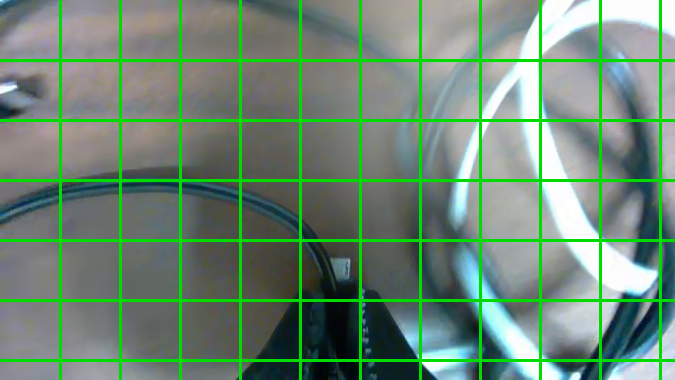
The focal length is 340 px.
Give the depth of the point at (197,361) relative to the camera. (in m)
0.099
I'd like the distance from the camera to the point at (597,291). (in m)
0.104
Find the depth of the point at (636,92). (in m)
0.104
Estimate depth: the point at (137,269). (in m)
0.097
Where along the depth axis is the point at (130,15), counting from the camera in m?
0.095
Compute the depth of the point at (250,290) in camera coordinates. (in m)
0.099
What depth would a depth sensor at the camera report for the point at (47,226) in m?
0.096
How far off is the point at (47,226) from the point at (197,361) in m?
0.057
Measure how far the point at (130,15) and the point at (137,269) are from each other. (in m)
0.072
